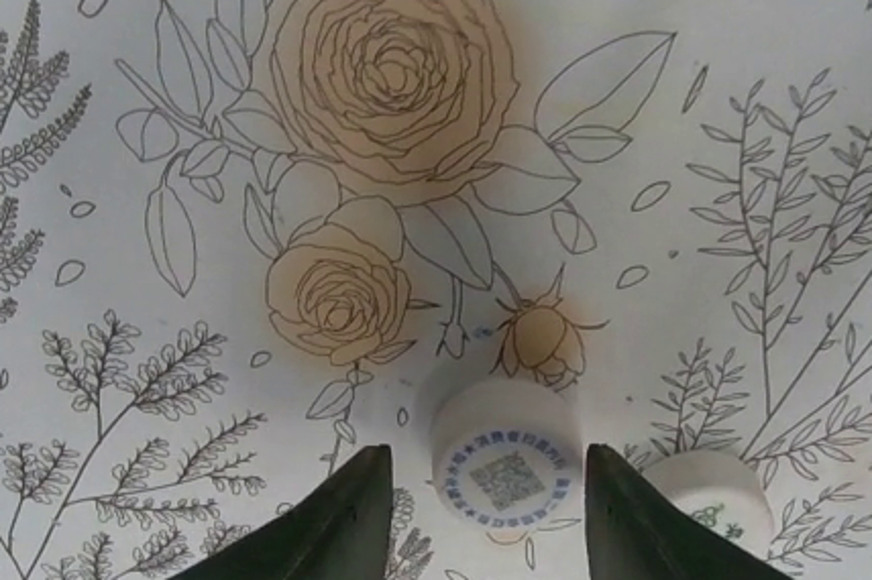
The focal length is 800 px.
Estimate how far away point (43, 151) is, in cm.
13.2
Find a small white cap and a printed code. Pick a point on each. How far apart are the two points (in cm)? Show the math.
Small white cap: pixel (504, 438), depth ~ 14.7 cm
Printed code: pixel (508, 479), depth ~ 15.2 cm
Difference across the image ~ 0.8 cm
Depth difference = 15.2 - 14.7 = 0.5 cm
Straight-line distance = sqrt(difference across the image**2 + depth difference**2) = sqrt(0.8**2 + 0.5**2) = 0.9 cm
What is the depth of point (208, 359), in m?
0.153
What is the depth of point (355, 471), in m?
0.125
